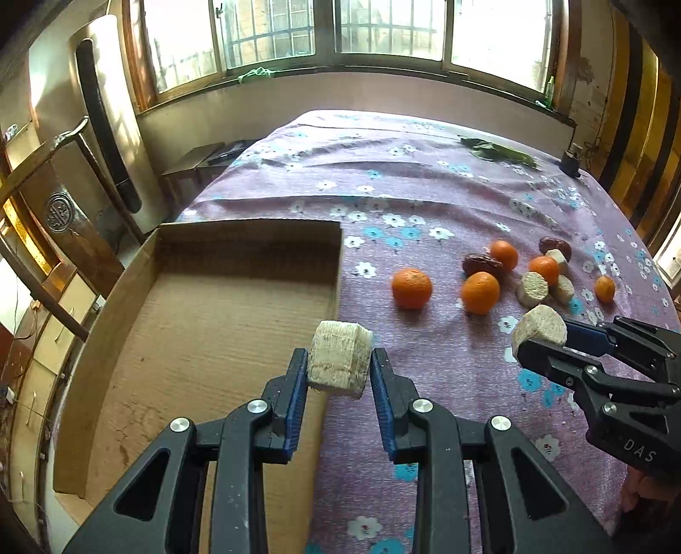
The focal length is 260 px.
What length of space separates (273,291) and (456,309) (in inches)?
6.29

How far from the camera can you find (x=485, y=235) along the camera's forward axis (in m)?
0.275

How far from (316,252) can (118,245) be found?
2.047 meters

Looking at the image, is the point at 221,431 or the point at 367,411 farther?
the point at 367,411

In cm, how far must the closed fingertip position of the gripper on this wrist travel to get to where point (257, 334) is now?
9.0

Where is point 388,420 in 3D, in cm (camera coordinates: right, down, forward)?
(1.5, 4.2, 7.4)

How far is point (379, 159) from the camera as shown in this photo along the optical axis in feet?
1.278

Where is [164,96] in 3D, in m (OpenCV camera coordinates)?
(-1.245, -1.350, 1.149)

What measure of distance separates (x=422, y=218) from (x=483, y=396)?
211 millimetres

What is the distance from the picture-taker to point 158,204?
1.506 meters

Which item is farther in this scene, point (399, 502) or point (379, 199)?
point (379, 199)

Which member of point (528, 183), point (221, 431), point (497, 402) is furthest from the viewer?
point (528, 183)

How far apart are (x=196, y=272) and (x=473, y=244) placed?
0.297 m

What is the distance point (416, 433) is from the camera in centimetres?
7.1

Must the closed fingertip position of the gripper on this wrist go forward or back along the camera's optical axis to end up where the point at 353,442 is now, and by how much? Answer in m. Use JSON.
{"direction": "forward", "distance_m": 0.019}

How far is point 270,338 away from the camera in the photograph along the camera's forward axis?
192 millimetres

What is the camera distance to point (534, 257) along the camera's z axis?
251 mm

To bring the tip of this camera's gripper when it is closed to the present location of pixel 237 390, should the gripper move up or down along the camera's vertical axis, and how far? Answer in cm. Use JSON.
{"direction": "down", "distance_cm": 3.8}

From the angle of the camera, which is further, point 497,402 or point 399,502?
point 497,402

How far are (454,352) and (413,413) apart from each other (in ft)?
0.433

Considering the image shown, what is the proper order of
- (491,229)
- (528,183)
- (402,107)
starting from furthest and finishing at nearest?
(402,107) → (528,183) → (491,229)

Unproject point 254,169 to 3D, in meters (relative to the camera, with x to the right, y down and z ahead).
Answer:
(-0.138, -0.191, 0.377)

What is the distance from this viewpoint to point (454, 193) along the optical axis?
33.4 cm

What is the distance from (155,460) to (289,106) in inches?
58.94

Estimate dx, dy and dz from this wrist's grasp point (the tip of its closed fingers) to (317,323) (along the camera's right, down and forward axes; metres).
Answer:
(-0.017, -0.006, 0.073)

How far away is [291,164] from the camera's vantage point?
396mm

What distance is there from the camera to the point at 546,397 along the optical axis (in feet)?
0.495
